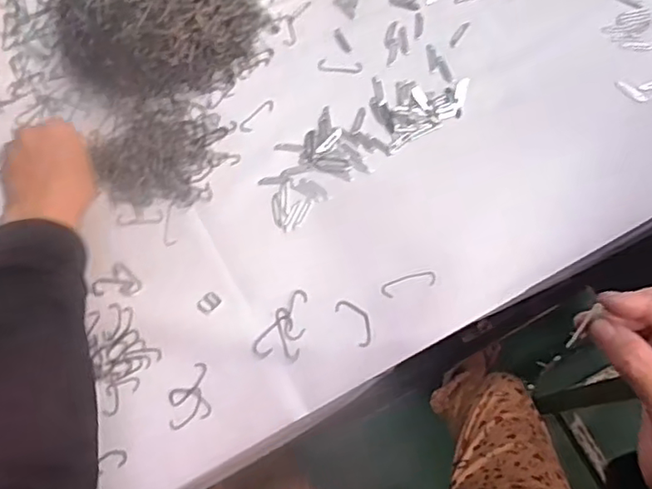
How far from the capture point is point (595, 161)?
0.576m

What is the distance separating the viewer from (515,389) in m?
0.779

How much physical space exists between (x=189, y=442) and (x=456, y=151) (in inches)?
14.24

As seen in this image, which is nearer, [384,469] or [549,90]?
[549,90]

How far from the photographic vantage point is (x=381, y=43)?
2.060 feet

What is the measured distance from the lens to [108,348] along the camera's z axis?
52.2cm

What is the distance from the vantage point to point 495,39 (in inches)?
24.47

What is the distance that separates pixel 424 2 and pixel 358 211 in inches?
9.97

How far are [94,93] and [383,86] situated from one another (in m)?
0.299

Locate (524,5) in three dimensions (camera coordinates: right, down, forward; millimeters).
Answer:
(211, -254, 636)

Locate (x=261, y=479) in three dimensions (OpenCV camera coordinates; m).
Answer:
(-0.072, 0.264, 0.673)

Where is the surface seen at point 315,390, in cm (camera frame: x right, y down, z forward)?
(-0.9, 12.3, 50.3)

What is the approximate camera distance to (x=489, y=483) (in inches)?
24.41

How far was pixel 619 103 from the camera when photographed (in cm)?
59.2

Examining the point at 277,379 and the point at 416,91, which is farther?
the point at 416,91

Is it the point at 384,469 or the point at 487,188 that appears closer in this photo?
the point at 487,188

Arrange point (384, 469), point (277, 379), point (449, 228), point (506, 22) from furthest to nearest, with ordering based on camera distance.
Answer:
point (384, 469), point (506, 22), point (449, 228), point (277, 379)

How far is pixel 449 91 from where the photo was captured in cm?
60.0

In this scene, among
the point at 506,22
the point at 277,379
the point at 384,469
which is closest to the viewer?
the point at 277,379

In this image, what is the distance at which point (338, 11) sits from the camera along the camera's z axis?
2.114 feet

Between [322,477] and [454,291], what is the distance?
0.739 meters

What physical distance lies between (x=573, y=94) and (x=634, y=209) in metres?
0.131

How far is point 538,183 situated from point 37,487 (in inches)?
18.68
